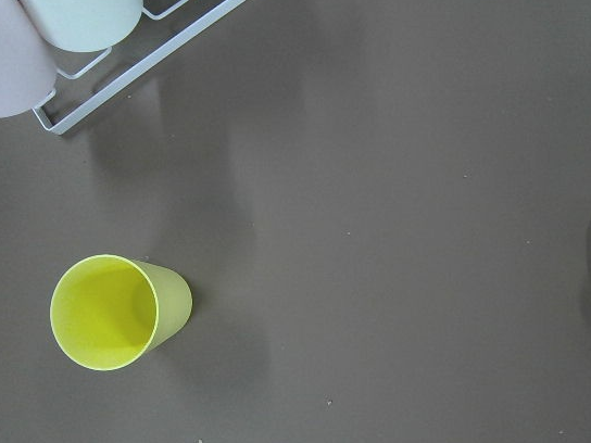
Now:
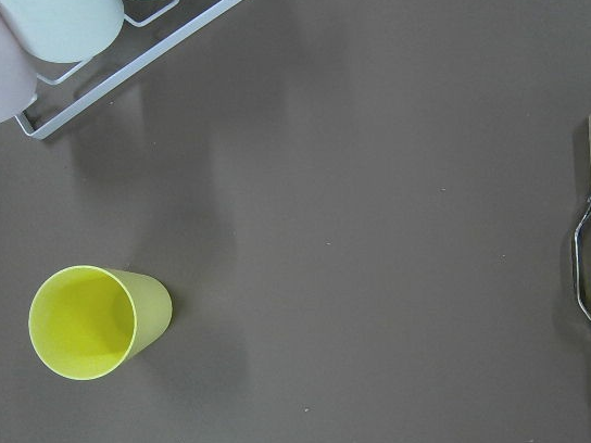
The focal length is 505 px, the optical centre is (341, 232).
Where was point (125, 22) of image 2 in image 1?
[143, 14]
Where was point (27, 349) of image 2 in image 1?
[47, 341]
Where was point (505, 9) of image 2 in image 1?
out of view
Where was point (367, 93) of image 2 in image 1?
[385, 81]
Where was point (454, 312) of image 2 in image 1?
[478, 300]
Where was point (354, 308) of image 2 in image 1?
[376, 298]
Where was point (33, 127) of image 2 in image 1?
[51, 122]
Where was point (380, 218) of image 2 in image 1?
[401, 206]
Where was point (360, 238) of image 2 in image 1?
[380, 227]
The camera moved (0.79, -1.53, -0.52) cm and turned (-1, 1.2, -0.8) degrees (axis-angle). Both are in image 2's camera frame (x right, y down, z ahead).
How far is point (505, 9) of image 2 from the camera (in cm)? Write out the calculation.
Same point in image 1: out of view, so can't triangulate
Depth by eye ≈ 40.0 cm
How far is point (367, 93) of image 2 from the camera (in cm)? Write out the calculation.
Same point in image 1: (385, 81)
Lens distortion: small
Corrected for the turn = (385, 81) rotated by (1, -1.2, 0.8) degrees = (377, 72)
Shift in y = 72 − 93 = -21 px
Pixels from centre = 72 − 232 = -160 px
Depth = (focal length × move down − pixels from centre × move ahead) ÷ shift = (505 × (-1.53) − (-160) × (-0.52)) ÷ (-21) = (-772.65 − 83.2) ÷ (-21) = -855.85 ÷ (-21) = 40.8 cm
